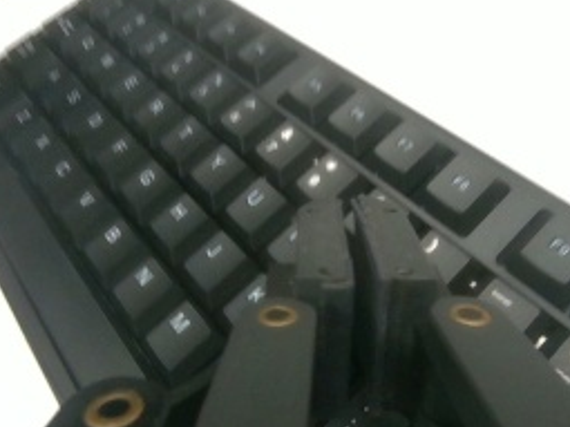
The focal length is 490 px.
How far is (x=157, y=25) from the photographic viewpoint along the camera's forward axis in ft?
0.634

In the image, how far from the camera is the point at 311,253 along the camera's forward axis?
81mm

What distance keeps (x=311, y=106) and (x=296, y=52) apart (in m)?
0.029

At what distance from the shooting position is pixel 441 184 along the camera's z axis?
0.125 meters

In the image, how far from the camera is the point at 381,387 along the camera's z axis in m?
0.079

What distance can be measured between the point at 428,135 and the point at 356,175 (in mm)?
23

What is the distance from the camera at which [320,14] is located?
0.208 m

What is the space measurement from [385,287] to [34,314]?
116 millimetres

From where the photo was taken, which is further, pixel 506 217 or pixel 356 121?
pixel 356 121

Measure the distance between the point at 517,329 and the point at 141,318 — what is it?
0.317 ft

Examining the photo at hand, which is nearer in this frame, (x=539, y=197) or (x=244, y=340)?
(x=244, y=340)

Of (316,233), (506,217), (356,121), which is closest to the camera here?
(316,233)

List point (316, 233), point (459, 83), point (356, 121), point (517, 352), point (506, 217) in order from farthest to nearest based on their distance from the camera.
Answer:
point (459, 83), point (356, 121), point (506, 217), point (316, 233), point (517, 352)

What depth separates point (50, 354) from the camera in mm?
138

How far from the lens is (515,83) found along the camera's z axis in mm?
165

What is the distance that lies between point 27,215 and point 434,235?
128 millimetres

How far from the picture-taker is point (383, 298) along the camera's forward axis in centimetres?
7.4

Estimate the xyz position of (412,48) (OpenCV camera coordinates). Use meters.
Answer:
(0.049, -0.064, 0.185)

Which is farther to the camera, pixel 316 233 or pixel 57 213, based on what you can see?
pixel 57 213

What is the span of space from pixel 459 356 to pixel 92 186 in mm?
132

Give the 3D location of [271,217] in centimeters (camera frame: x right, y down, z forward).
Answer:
(-0.4, 0.1, 13.5)

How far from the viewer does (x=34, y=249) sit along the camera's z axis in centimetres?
15.4

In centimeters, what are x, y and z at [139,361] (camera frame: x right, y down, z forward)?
(-3.7, 3.8, 12.7)
